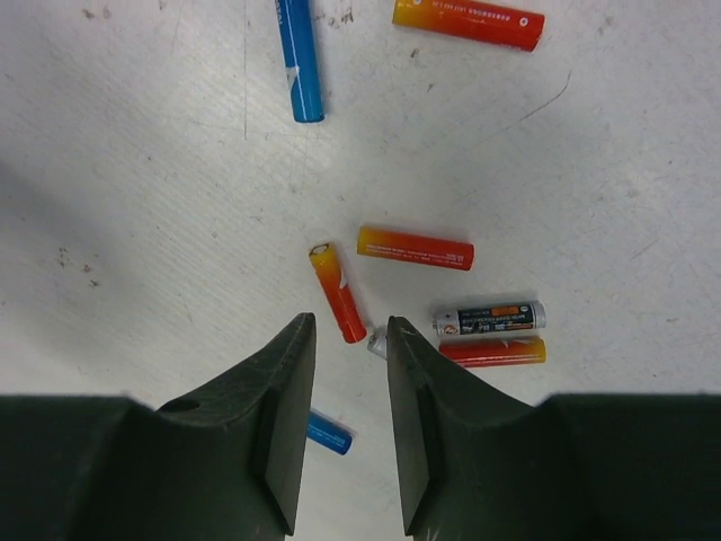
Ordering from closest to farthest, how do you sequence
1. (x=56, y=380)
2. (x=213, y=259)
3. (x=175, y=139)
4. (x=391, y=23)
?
1. (x=391, y=23)
2. (x=175, y=139)
3. (x=213, y=259)
4. (x=56, y=380)

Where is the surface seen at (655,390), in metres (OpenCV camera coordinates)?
(0.131, 0.053, 0.193)

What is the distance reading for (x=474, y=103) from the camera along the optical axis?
0.474 feet

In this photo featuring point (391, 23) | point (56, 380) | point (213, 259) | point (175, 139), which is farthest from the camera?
point (56, 380)

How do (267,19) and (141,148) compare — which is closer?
(267,19)

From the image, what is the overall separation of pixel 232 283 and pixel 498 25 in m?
0.136

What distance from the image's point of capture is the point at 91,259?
0.191 m

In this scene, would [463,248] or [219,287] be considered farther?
[219,287]

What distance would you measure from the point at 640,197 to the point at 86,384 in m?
0.267

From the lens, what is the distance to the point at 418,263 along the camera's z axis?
16.6cm

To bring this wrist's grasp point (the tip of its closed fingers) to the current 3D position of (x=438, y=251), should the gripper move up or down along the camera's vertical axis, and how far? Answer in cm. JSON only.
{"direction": "up", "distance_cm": 2.5}

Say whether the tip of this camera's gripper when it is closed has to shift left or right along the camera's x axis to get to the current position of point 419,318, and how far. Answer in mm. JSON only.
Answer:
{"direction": "right", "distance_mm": 29}

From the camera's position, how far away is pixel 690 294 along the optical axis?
169mm

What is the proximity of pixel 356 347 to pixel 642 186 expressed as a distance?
12.7cm

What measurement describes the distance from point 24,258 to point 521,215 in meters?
0.211

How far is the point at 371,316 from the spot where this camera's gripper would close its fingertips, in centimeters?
4.1

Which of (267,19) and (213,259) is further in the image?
(213,259)

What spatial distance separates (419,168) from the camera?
0.157 m

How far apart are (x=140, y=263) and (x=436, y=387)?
15.3cm

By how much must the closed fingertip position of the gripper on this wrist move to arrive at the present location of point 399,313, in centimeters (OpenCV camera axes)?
(2.0, 0.0, 3.8)

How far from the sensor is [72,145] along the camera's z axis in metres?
0.166

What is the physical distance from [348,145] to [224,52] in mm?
51

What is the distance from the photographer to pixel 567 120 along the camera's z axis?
0.144 meters

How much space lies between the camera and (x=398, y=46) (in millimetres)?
139

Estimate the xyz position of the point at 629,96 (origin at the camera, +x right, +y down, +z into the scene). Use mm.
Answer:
(86, -55, 139)

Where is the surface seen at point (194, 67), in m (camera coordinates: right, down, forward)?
(-0.055, -0.068, 0.148)

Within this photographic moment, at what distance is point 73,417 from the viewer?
3.2 cm
